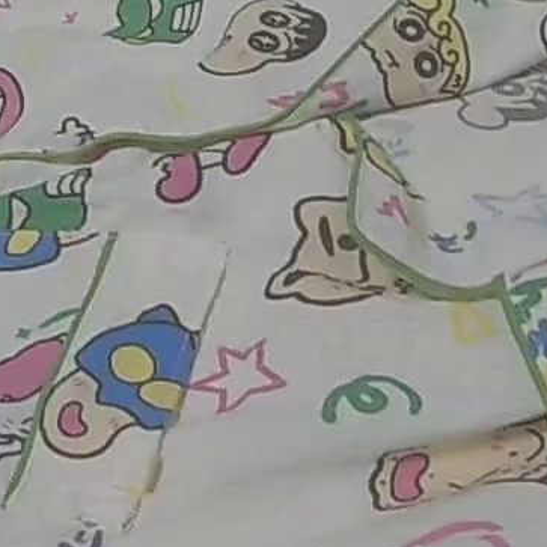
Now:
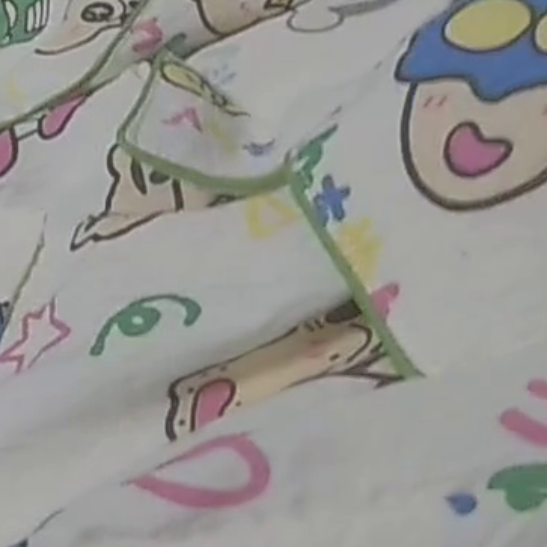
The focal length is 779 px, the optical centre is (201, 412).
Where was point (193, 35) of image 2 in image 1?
[373, 103]
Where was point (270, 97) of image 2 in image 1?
[441, 184]
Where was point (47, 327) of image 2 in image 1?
[254, 371]
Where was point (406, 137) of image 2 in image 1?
out of view
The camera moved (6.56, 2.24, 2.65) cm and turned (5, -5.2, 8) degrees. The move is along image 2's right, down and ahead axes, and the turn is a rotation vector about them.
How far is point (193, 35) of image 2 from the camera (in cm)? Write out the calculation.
Match in image 1: (373, 103)
Lens distortion: too large to triangulate
Depth by eye ≈ 21.1 cm
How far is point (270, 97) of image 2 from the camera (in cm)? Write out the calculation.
Match in image 1: (441, 184)
Lens distortion: too large to triangulate
Depth by eye ≈ 19.3 cm
